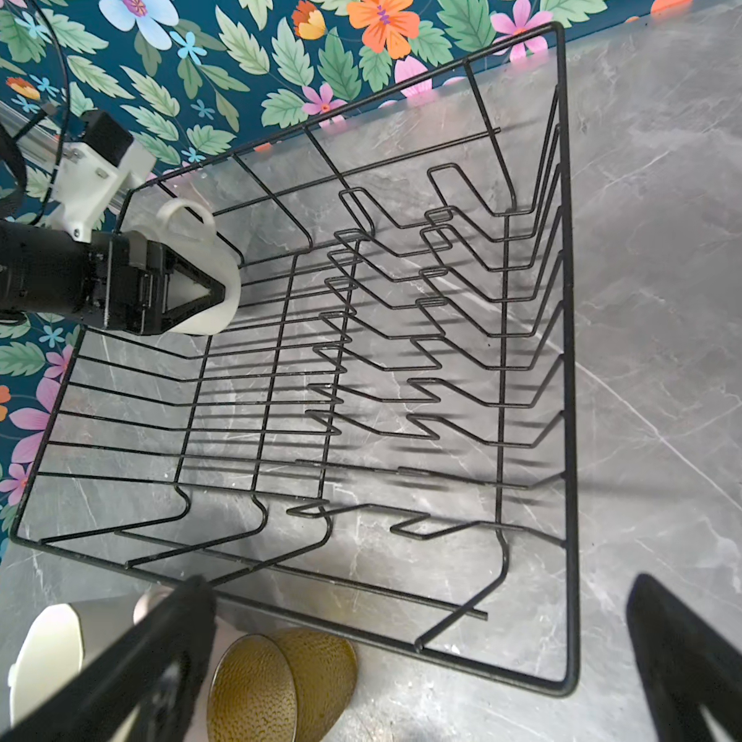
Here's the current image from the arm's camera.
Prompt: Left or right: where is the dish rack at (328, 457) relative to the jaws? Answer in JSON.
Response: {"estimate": "left"}

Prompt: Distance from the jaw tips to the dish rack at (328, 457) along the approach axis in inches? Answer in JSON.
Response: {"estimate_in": 9.2}

